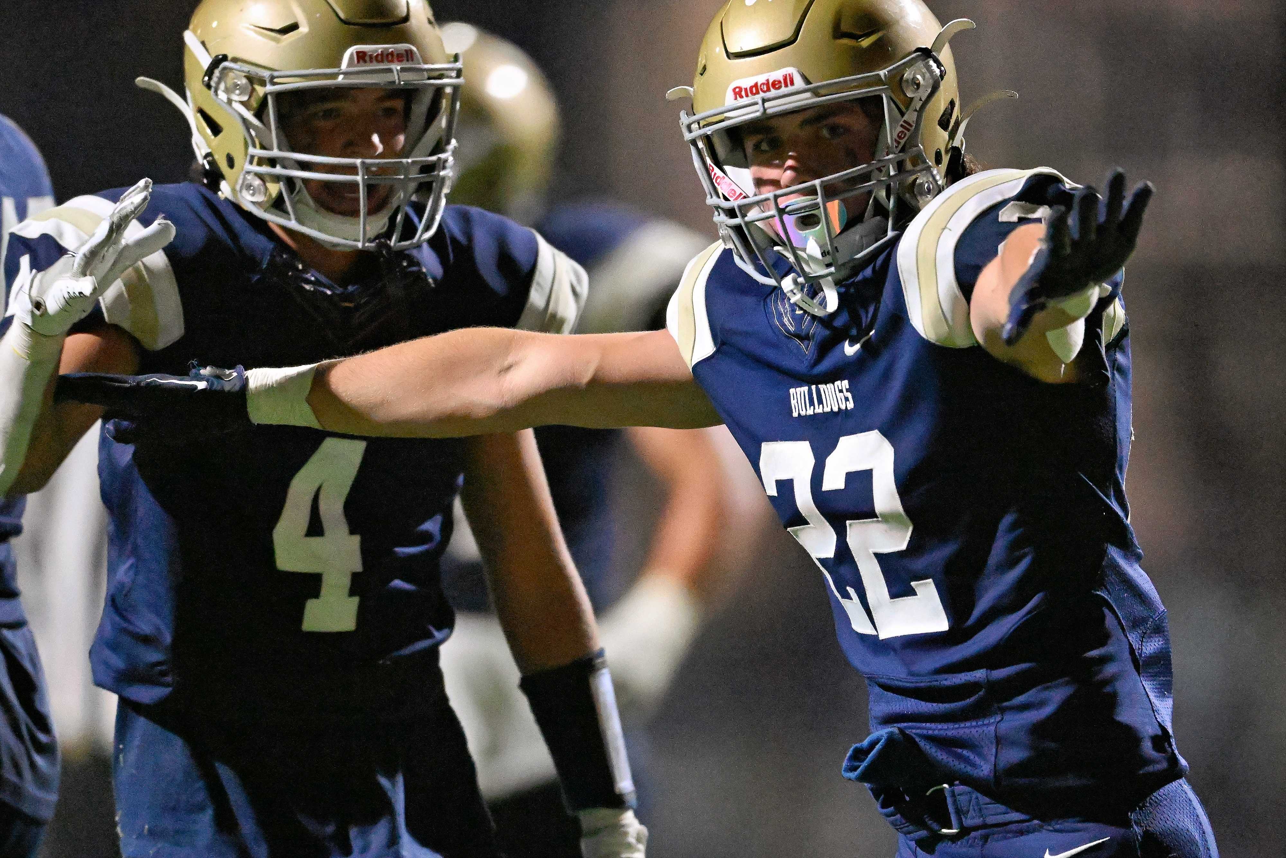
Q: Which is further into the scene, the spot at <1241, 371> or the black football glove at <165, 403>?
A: spot at <1241, 371>
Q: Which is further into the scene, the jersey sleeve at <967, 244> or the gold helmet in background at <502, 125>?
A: gold helmet in background
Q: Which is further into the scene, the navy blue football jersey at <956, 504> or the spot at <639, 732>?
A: spot at <639, 732>
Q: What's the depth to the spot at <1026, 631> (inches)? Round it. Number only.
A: 74
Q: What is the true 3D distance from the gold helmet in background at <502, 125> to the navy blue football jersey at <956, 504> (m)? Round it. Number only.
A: 1.07
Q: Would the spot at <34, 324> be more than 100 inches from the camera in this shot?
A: No
